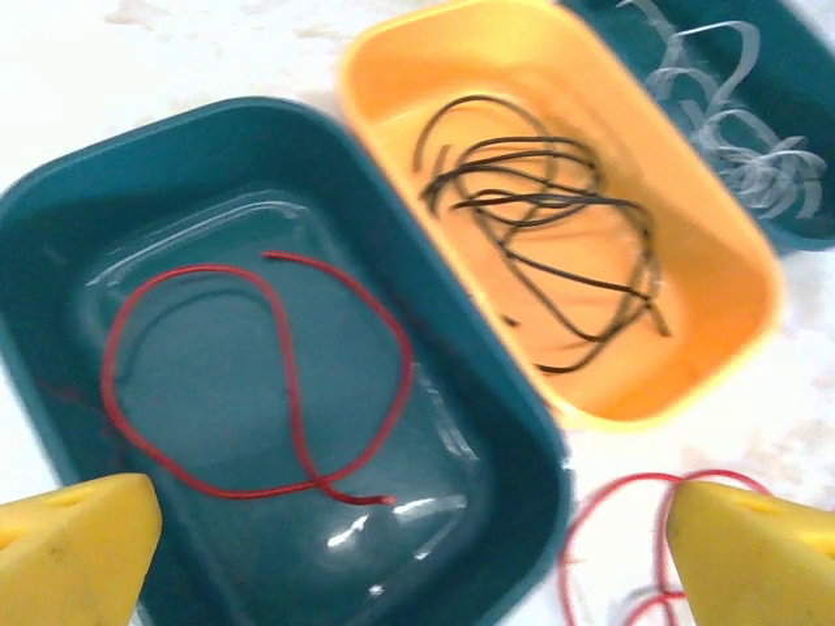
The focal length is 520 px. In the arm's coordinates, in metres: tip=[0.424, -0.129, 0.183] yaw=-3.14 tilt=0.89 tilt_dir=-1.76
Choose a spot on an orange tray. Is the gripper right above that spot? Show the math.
Orange tray: pixel (529, 52)
Going straight down, the gripper lands at: (332, 526)
Error right in the image ≈ 0.100 m
Error up in the image ≈ 0.280 m
Image right, in the arm's axes = (cos(yaw), sin(yaw)) = (cos(-3.14), sin(-3.14)) = (-1.000, -0.002)
Image up, in the arm's axes = (-sin(yaw), cos(yaw)) = (0.002, -1.000)
Move = error right · image right + error up · image up = 0.100 · (-1.000, -0.002) + 0.280 · (0.002, -1.000) = (-0.099, -0.280) m
New position = tip + move = (0.424, -0.129) + (-0.099, -0.280) = (0.325, -0.409) m
Length of the move = √((-0.099)² + (-0.280)²) = 0.297 m
Lined up (within 0.02 m)? 0.297 ≥ 0.02, so no
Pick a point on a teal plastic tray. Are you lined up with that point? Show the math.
Teal plastic tray: pixel (227, 181)
Going straight down, the gripper lands at: (332, 526)
Error right in the image ≈ -0.069 m
Error up in the image ≈ 0.165 m
Image right, in the arm's axes = (cos(yaw), sin(yaw)) = (cos(-3.14), sin(-3.14)) = (-1.000, -0.002)
Image up, in the arm's axes = (-sin(yaw), cos(yaw)) = (0.002, -1.000)
Move = error right · image right + error up · image up = -0.069 · (-1.000, -0.002) + 0.165 · (0.002, -1.000) = (0.069, -0.165) m
New position = tip + move = (0.424, -0.129) + (0.069, -0.165) = (0.493, -0.294) m
Length of the move = √(0.069² + (-0.165)²) = 0.179 m
Lined up (within 0.02 m)? 0.179 ≥ 0.02, so no
